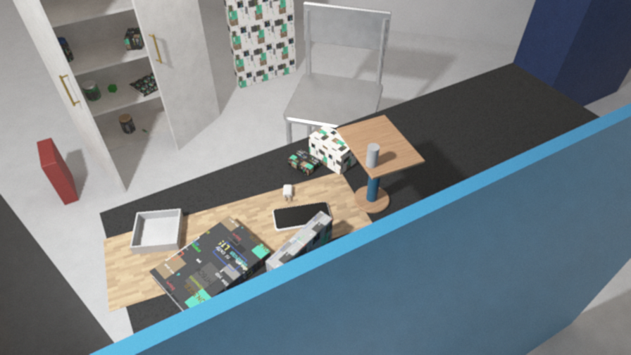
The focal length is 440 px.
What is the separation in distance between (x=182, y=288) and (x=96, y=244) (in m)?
1.441

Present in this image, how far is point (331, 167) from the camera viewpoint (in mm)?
1266

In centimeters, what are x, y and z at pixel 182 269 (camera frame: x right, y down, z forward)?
(-30.2, 20.9, 101.0)

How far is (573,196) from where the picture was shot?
75.4cm

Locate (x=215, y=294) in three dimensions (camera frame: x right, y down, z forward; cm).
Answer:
(-21.9, 25.4, 96.6)

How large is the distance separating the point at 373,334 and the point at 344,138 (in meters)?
0.497

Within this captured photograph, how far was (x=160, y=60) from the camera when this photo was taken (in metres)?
2.218

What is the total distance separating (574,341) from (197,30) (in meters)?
2.338

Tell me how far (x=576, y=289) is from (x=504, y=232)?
0.901 meters

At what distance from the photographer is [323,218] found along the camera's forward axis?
1042 millimetres

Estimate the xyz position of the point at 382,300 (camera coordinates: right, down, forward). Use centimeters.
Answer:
(9.3, 17.2, 62.2)

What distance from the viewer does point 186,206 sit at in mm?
1177

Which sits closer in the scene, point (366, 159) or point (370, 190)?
point (366, 159)

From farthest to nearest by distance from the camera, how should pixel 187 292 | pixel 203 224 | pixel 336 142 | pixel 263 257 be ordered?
pixel 336 142
pixel 203 224
pixel 263 257
pixel 187 292

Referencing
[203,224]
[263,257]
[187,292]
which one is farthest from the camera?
[203,224]

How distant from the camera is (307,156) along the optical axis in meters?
1.278

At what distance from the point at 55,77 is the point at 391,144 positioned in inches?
72.39

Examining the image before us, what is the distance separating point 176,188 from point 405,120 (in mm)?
734

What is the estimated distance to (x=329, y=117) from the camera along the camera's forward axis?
2138 mm

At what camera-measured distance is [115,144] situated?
2.670 meters

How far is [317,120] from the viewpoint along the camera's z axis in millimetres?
2123
